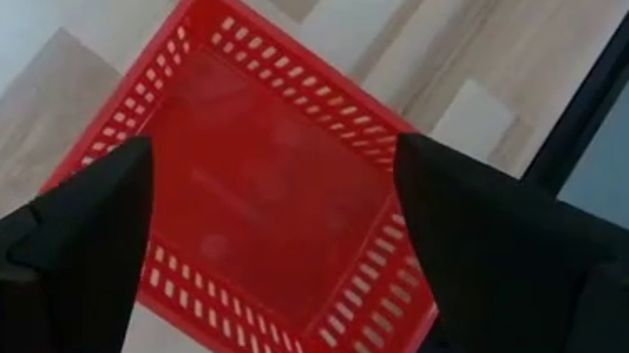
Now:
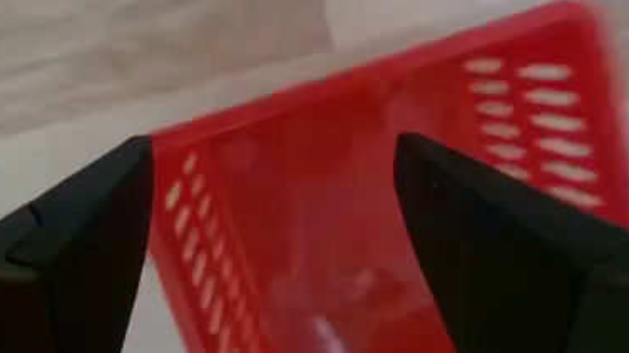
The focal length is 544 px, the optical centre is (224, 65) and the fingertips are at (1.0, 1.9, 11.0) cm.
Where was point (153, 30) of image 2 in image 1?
[26, 152]
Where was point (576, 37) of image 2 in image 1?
out of view
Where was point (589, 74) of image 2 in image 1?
[238, 14]
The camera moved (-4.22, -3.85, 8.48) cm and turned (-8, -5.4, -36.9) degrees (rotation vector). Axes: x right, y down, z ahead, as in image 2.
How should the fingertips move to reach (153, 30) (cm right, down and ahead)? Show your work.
Same point in image 1: (26, 152)
Lens distortion: small
Corrected for the turn = (26, 152) rotated by (8, 5.4, 36.9) degrees = (90, -37)
Parallax in y = -37 − 30 = -67 px
Pixels from centre = -37 − 65 = -102 px
Depth = (focal length × move down − pixels from centre × move ahead) / parallax = (544 × (-3.85) − (-102) × 8.48) / (-67) = (-2094.4 − (-864.96)) / (-67) = -1229.44 / (-67) = 18.3 cm
Right of the camera = (x − centre x) × depth / focal length = (153 − 224) × 18.3 / 544 = -2.4 cm
Down from the camera = (y − centre y) × depth / focal length = (30 − 65) × 18.3 / 544 = -1.2 cm
From the fingertips = (right, down, depth) − fingertips = (-2.4, -1.2, 18.3) − (1.0, 1.9, 11.0) = (-3.4, -3.1, 7.3) cm
Is that point where the fingertips would close? no
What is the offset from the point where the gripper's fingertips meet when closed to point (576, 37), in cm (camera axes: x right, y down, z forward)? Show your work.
Same point in image 1: out of view, so can't triangulate
Depth by eye ≈ 13.2 cm
Right of the camera = (x − centre x) × depth / focal length = (576 − 224) × 13.2 / 544 = 8.5 cm
Down from the camera = (y − centre y) × depth / focal length = (37 − 65) × 13.2 / 544 = -0.7 cm
From the fingertips = (right, down, depth) − fingertips = (8.5, -0.7, 13.2) − (1.0, 1.9, 11.0) = (7.5, -2.6, 2.2) cm
Is that point where the fingertips would close? no
